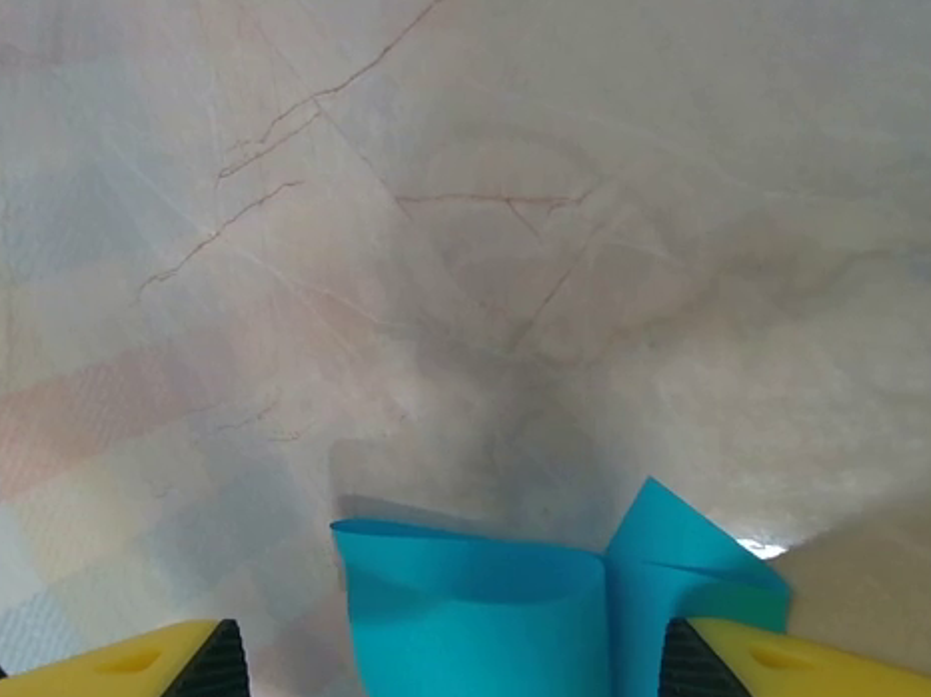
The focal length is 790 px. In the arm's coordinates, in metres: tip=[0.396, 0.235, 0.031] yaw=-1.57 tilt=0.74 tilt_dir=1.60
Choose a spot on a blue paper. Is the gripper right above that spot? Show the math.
Blue paper: pixel (510, 658)
Going straight down, the gripper lands at: (486, 628)
Offset right in the picture ≈ 0.004 m
Offset up in the picture ≈ -0.002 m
Picture right, in the arm's axes = (cos(yaw), sin(yaw)) = (cos(-1.57), sin(-1.57)) = (0.001, -1.000)
Picture up, in the arm's axes = (-sin(yaw), cos(yaw)) = (1.000, 0.001)
Move = offset right × picture right + offset up × picture up = 0.004 × (0.001, -1.000) + (-0.002) × (1.000, 0.001) = (-0.002, -0.004) m
New position = tip + move = (0.396, 0.235) + (-0.002, -0.004) = (0.394, 0.231) m
Distance to move = √((-0.002)² + (-0.004)²) = 0.004 m
Lined up (within 0.02 m)? 0.004 < 0.02, so yes
